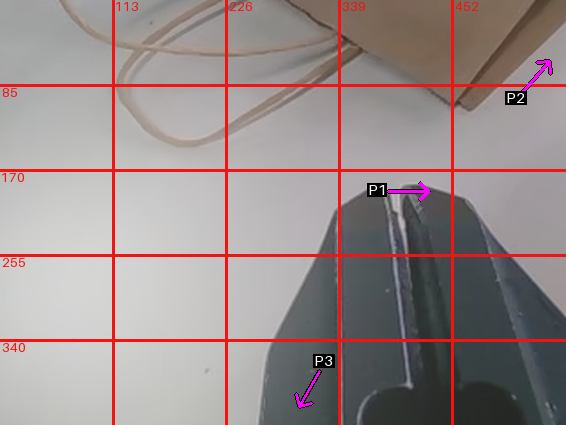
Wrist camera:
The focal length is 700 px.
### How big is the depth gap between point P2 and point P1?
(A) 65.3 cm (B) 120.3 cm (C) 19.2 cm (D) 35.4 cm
C

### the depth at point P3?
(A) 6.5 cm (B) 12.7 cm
A

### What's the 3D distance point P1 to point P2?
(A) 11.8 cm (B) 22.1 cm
B

